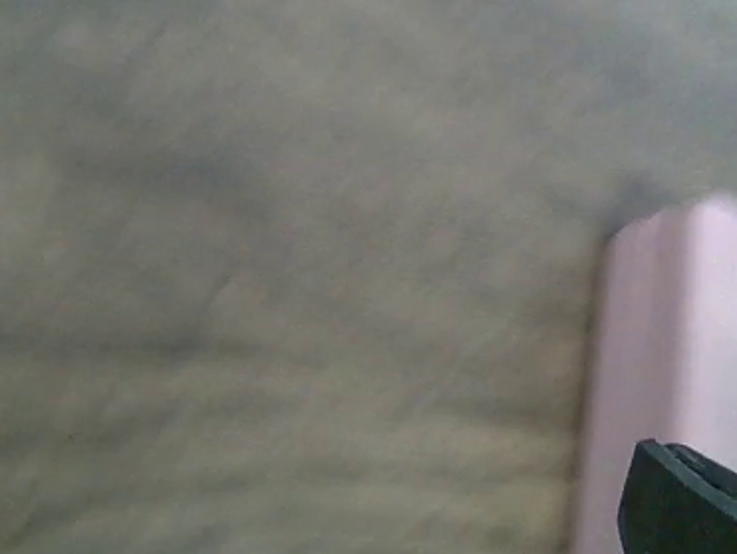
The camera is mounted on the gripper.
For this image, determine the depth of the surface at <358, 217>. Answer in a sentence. That's 18.8 centimetres.
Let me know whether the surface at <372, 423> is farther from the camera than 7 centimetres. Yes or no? Yes
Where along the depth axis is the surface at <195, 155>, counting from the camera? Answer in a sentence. I'd estimate 16.7 centimetres.
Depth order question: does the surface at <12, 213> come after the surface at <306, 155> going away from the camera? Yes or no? No
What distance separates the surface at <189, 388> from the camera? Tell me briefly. Roughly 15.2 centimetres from the viewpoint.
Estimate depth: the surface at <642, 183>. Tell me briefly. 25.3 centimetres.
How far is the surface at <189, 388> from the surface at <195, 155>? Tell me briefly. Around 5.1 centimetres, point to point.
